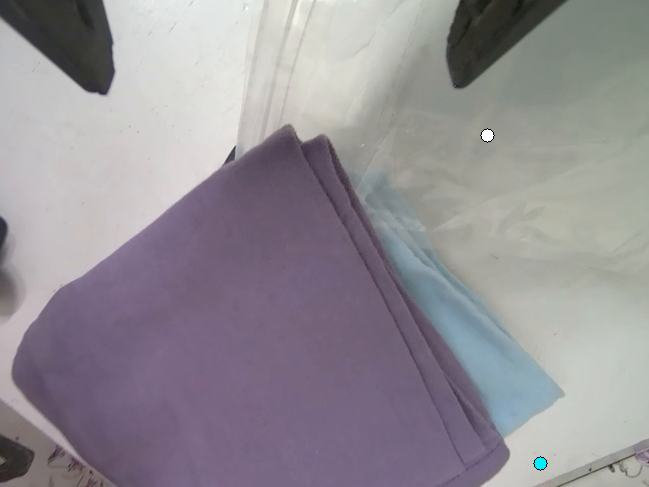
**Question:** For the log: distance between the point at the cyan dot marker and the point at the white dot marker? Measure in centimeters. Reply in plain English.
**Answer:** Around 32.0 cm.

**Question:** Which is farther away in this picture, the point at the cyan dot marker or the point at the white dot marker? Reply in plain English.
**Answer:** The point at the cyan dot marker, it's more distant.

